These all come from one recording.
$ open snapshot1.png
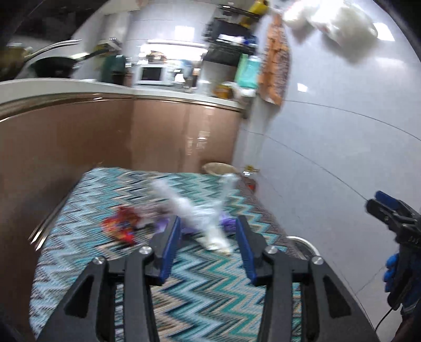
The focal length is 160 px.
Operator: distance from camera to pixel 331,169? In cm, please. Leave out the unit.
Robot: 57.2
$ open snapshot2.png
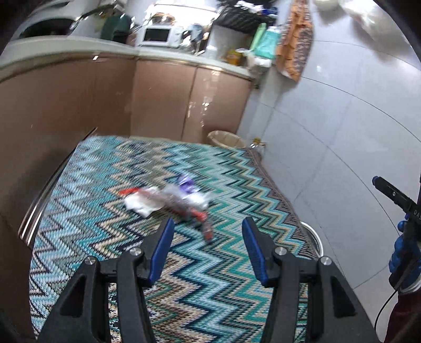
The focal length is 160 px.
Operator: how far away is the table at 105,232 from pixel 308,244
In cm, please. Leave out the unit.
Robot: 42.3
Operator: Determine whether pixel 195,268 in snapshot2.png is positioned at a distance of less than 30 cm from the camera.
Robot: yes
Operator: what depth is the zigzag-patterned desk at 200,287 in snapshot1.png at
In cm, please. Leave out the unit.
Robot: 22.7
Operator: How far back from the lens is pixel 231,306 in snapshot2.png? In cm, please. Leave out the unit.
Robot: 18.2
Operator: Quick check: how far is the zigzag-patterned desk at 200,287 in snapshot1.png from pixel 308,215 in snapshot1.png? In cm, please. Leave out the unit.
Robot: 69.9
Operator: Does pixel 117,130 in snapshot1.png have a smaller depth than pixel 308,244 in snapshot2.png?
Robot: no
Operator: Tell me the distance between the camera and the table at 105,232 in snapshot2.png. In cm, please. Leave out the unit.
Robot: 22.1
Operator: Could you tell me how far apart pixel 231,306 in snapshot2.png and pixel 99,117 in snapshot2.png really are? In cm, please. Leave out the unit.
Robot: 80.7
